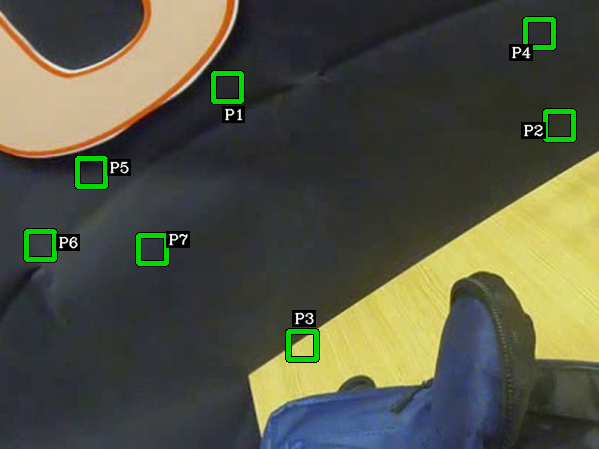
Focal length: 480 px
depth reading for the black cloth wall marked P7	51.7 centimeters
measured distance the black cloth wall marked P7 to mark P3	29.4 centimeters
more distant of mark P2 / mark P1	mark P2
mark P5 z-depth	44.7 centimeters
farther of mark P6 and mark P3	mark P3
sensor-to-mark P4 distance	43.8 centimeters
